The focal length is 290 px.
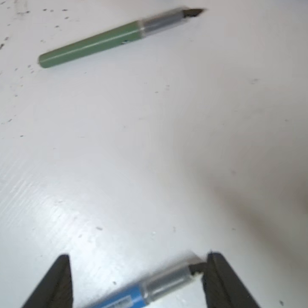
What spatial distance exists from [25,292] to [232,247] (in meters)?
0.14

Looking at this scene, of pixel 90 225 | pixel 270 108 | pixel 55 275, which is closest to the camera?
pixel 55 275

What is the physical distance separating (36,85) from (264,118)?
162mm

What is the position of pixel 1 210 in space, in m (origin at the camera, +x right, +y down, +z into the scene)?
(-0.111, 0.037, 0.210)

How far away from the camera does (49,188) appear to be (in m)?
0.20

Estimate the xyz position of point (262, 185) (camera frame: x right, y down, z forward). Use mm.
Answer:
(62, 15, 173)

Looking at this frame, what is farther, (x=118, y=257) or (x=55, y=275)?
(x=118, y=257)

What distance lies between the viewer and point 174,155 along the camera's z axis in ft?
0.60

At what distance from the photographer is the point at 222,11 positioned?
18.1cm

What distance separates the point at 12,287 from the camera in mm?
204

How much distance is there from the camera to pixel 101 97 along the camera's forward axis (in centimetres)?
19.7

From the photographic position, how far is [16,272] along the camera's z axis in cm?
20.5

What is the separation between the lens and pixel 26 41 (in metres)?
0.21

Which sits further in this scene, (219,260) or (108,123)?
(108,123)

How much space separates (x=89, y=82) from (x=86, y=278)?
0.400 feet

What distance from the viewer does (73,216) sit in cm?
19.7

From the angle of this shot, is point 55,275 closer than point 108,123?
Yes

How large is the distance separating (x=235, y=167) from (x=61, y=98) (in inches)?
5.03

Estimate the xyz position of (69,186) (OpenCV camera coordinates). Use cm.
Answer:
(-5.8, 2.0, 19.9)

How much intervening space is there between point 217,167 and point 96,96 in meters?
0.09

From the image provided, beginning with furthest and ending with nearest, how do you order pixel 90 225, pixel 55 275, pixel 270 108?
pixel 90 225, pixel 270 108, pixel 55 275

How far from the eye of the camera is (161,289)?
178 millimetres

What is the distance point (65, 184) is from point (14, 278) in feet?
0.23
